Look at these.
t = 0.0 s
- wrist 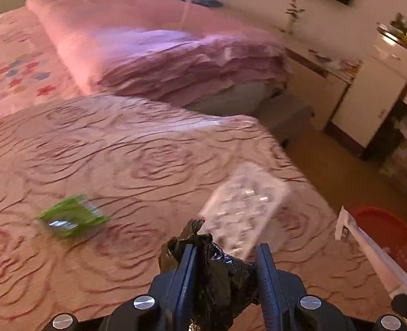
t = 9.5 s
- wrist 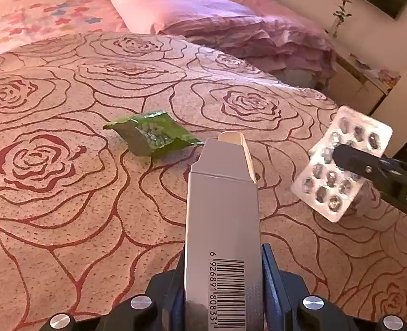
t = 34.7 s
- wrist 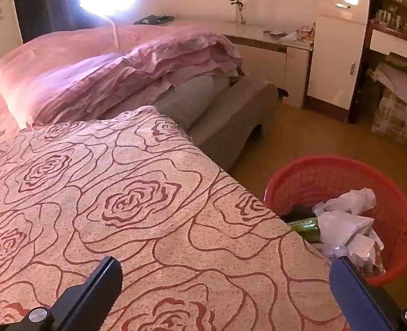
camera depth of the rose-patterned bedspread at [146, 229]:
22.9 centimetres.
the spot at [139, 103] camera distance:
79.1 centimetres.
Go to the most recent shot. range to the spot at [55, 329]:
6.0 centimetres.
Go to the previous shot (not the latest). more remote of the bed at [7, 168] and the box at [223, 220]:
The bed.
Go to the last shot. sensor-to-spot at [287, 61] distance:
145.5 centimetres.
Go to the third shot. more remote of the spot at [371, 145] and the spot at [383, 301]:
The spot at [371, 145].
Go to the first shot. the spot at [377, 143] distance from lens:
151.2 centimetres.
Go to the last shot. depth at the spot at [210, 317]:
16.5 centimetres.
